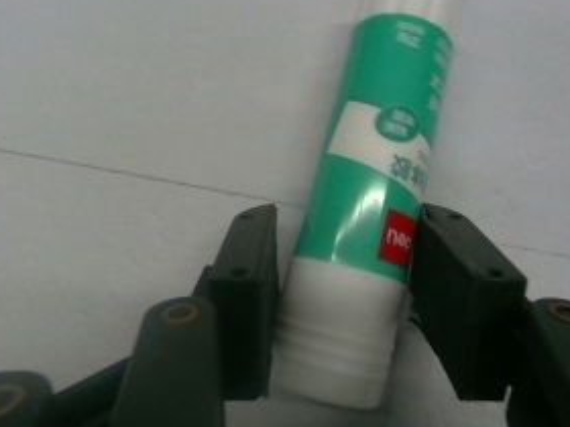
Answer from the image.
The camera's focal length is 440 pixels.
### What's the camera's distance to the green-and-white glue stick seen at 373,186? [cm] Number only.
9.0

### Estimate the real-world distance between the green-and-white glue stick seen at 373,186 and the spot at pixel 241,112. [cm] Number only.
4.7

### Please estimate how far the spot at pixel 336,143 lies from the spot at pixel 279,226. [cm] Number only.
2.6

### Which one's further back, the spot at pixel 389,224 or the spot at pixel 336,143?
spot at pixel 336,143

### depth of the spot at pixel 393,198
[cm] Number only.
8.6

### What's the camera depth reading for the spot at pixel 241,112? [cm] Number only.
12.0

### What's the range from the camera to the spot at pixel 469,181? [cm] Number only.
11.3

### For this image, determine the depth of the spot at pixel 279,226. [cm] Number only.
11.4

